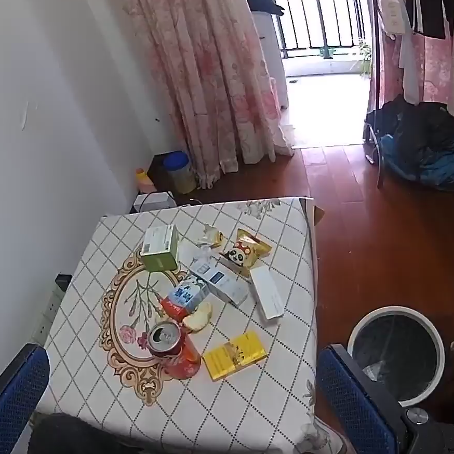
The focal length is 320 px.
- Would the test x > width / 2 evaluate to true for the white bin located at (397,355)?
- yes
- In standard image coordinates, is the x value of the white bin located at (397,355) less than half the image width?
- no
